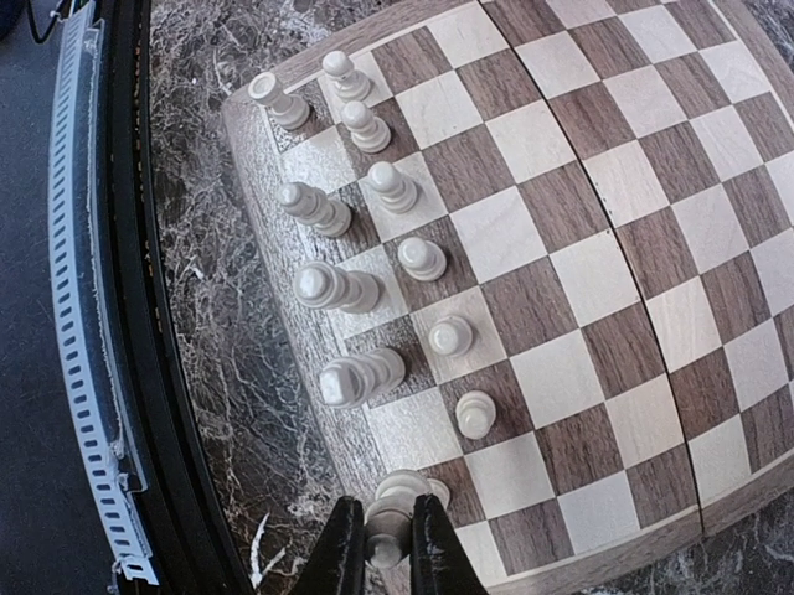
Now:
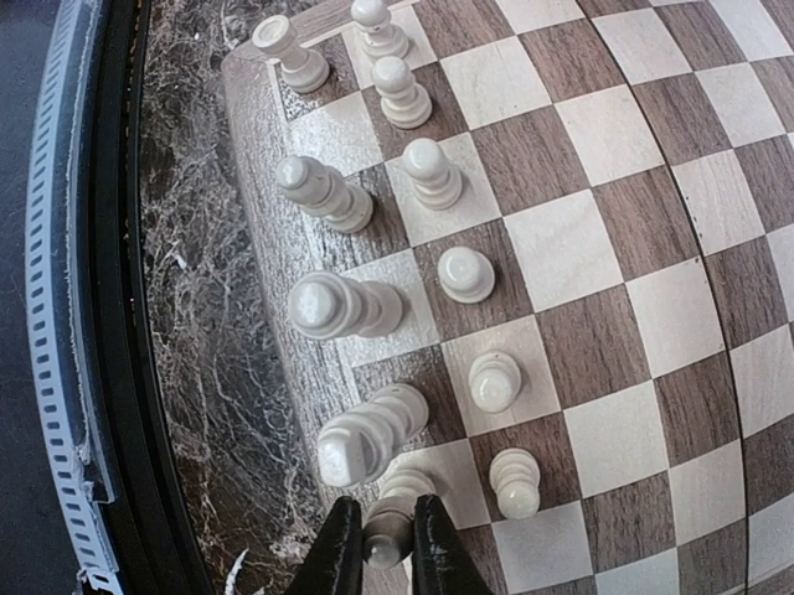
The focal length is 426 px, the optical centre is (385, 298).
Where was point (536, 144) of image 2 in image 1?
[472, 155]
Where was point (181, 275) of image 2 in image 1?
[199, 284]
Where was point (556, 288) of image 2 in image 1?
[494, 263]
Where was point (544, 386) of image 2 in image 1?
[491, 340]
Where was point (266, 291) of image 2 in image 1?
[273, 288]
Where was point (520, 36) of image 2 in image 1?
[457, 70]
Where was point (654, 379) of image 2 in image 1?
[581, 328]
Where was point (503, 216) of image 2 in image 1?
[449, 213]
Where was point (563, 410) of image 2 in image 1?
[509, 358]
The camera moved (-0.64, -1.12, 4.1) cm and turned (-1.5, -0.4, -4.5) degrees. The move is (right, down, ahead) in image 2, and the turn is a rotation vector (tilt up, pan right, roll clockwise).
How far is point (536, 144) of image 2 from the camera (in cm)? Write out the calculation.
Same point in image 1: (472, 155)
Lens distortion: too large to triangulate
Depth ~ 12.2 cm
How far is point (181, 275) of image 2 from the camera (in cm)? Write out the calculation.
Same point in image 1: (199, 284)
Lens distortion: too large to triangulate
Depth ~ 18.5 cm
